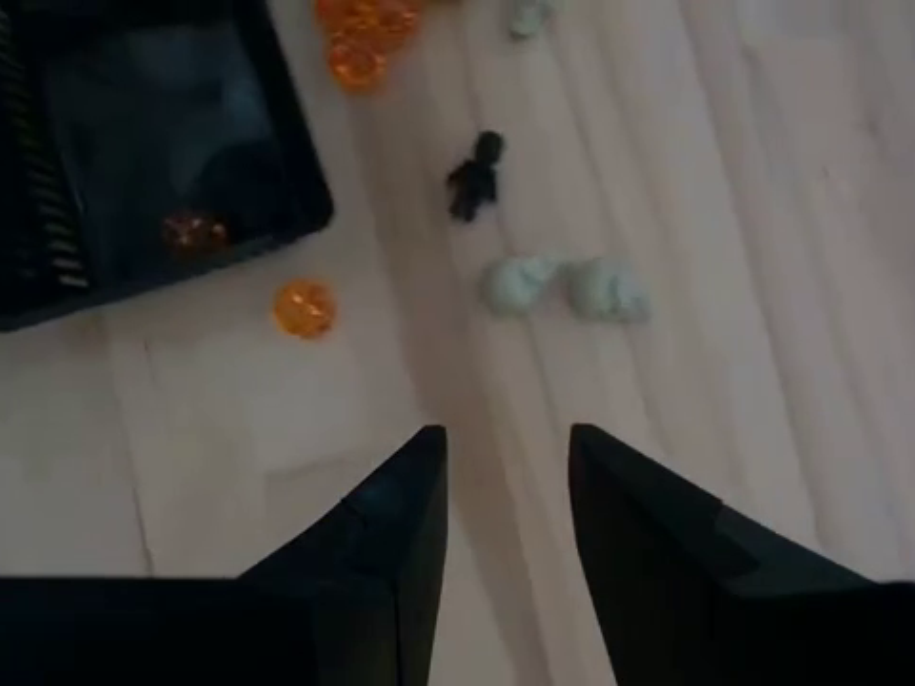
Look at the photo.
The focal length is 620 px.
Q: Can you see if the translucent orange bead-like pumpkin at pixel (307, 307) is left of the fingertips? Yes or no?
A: Yes.
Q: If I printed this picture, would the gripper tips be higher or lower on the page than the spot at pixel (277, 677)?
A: Higher.
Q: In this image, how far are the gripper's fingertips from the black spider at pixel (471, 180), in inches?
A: 6
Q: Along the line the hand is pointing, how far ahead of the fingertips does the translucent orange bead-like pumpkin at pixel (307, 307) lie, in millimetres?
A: 129
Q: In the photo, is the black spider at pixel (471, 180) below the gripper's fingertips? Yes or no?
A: No.
